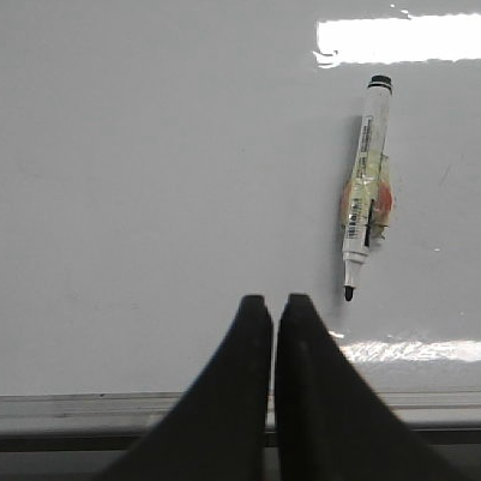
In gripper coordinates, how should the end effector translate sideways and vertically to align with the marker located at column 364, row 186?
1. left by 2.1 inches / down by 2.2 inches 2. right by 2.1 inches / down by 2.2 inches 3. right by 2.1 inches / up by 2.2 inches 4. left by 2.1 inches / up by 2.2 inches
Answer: 2
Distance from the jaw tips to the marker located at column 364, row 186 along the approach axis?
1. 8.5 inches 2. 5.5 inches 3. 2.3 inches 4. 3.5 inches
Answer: 1
